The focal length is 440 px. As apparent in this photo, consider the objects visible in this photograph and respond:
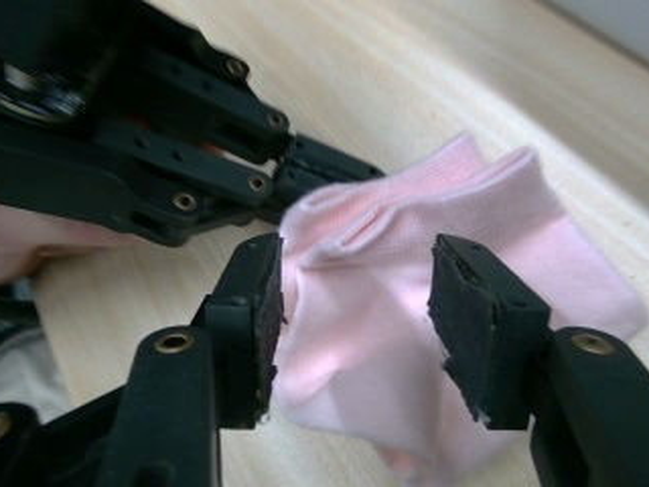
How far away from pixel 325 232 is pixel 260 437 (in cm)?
8.2

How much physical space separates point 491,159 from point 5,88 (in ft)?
0.503

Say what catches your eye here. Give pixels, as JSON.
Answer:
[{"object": "cloth", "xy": [398, 305]}]

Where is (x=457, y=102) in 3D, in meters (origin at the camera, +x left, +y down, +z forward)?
(-0.055, -0.058, 0.181)

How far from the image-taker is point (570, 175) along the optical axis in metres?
0.158

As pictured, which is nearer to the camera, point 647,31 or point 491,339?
point 491,339

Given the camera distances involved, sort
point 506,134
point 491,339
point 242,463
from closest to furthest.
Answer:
1. point 491,339
2. point 242,463
3. point 506,134

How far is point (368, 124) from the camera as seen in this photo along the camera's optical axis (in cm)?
18.9

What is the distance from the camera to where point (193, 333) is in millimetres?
70

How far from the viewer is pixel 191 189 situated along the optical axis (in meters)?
0.120

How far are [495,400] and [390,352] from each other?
5.7cm

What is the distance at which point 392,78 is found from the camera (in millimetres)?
194

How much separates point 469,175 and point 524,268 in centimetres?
3.4

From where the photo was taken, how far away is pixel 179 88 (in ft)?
0.426

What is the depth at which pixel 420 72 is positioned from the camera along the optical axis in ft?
0.627

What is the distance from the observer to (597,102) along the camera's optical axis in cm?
16.5

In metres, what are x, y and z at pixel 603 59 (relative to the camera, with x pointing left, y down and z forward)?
(-0.108, -0.071, 0.170)
